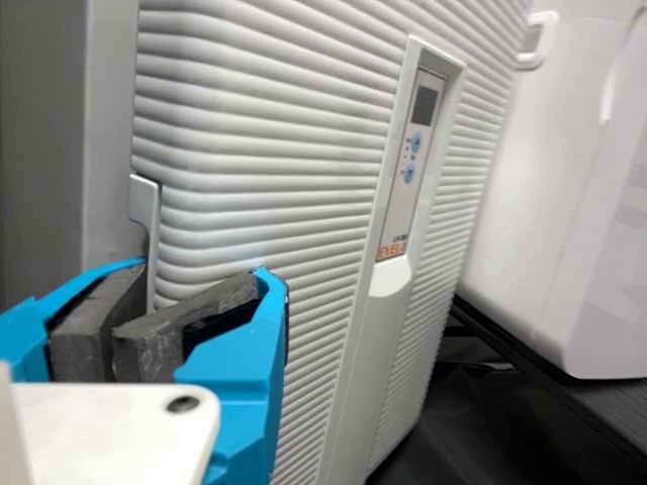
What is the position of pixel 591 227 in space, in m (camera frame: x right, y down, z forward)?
(0.201, -0.008, 0.339)

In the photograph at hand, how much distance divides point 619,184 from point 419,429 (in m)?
0.304

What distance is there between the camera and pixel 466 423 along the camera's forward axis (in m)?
0.503

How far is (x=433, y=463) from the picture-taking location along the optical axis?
446 mm

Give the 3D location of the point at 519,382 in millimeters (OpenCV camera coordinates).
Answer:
(264, 190, 606)

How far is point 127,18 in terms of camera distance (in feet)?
0.552

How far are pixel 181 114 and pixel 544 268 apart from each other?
1.090ft

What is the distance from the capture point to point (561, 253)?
0.361 meters

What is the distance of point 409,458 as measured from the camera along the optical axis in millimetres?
446

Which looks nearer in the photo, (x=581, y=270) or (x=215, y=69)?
(x=215, y=69)

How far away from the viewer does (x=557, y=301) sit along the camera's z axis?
363 mm

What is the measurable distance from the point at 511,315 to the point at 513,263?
0.154 feet

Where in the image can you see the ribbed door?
(294,112)

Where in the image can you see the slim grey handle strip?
[145,207]

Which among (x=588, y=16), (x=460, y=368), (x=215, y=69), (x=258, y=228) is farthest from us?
(x=460, y=368)

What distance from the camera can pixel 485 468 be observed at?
0.451 metres

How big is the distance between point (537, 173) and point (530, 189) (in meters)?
0.014

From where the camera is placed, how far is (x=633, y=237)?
338mm
